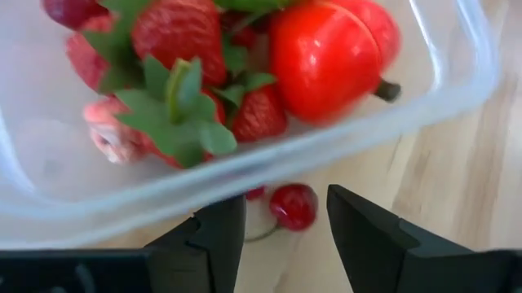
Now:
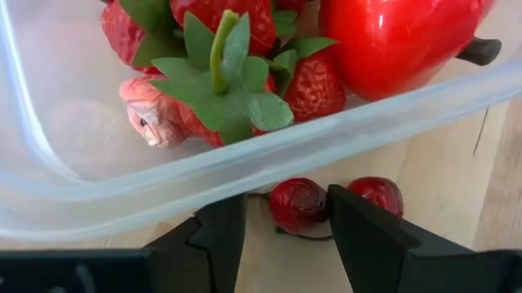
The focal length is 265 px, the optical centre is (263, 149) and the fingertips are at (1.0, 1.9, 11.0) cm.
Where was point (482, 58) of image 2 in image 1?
[389, 97]
